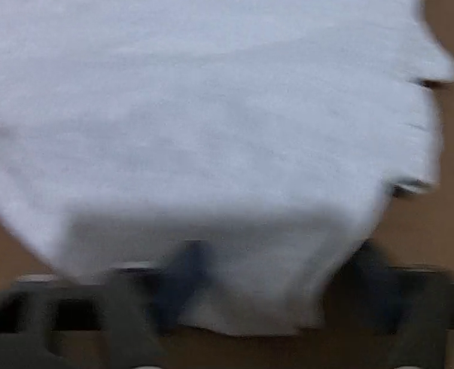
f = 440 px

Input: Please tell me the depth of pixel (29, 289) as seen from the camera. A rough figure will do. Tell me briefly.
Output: Looks like 86 mm.
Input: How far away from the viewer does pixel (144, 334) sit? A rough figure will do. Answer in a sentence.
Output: That's 72 mm.
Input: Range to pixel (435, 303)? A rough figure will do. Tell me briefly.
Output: About 77 mm.
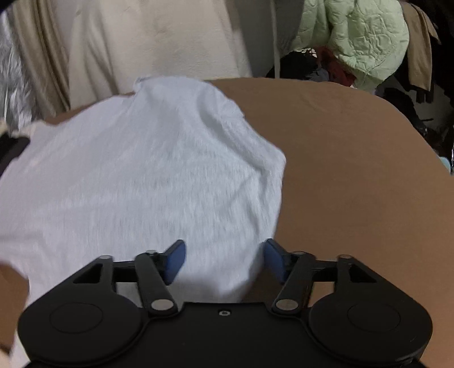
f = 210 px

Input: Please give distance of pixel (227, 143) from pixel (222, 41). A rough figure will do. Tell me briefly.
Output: ~610 mm
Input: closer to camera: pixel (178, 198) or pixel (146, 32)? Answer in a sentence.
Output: Pixel (178, 198) is closer to the camera.
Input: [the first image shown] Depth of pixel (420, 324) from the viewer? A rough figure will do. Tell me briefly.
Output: Close to 70 mm.
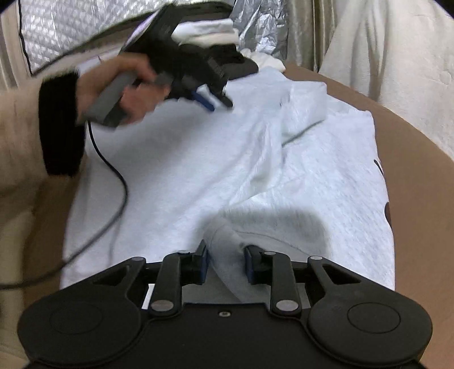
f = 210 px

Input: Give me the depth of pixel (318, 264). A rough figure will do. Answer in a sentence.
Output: It's 83 mm away.
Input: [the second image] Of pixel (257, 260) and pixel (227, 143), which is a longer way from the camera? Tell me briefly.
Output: Looks like pixel (227, 143).
